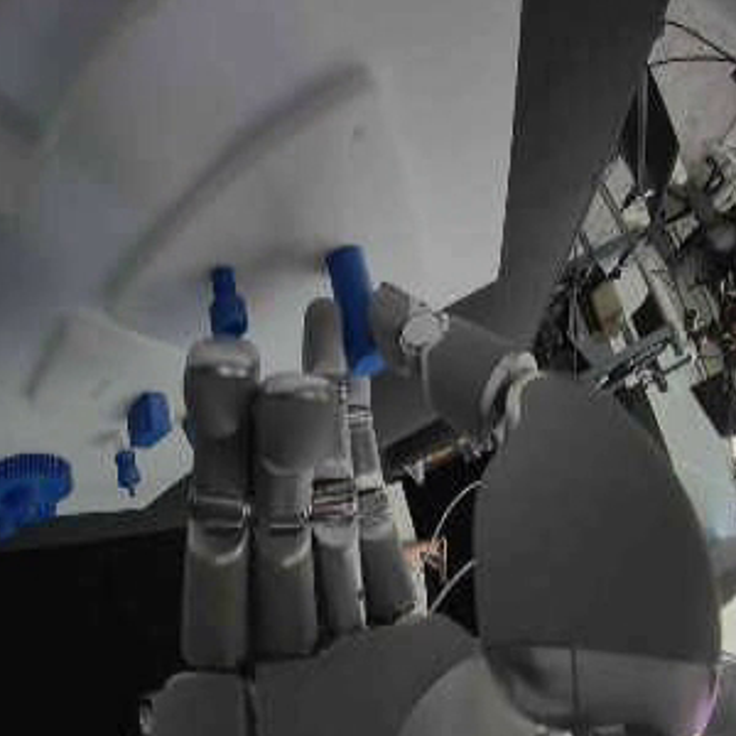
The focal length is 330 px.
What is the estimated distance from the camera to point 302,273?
0.14 metres

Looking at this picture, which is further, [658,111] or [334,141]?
[658,111]

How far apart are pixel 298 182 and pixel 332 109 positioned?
0.073 feet

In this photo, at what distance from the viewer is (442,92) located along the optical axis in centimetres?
9.3

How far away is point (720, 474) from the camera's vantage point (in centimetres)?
166.8

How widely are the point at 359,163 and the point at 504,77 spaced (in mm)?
55

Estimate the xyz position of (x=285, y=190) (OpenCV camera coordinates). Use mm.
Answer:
(-27, -45, 100)

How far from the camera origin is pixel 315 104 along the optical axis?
8.2cm

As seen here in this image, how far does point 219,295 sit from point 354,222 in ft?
0.18

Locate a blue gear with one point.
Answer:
(28, 486)

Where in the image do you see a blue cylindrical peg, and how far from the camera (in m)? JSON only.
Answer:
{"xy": [352, 310], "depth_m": 0.123}

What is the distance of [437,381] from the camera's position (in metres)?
0.09

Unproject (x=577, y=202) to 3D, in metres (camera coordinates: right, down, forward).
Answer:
(0.125, -0.088, 0.169)

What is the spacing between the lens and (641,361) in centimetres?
99.1

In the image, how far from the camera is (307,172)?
0.10m

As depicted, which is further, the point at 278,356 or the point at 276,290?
the point at 278,356

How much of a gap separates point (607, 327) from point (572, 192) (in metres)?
1.26

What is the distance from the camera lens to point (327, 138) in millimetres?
91

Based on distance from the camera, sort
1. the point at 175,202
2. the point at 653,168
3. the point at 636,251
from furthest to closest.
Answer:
the point at 636,251 → the point at 653,168 → the point at 175,202
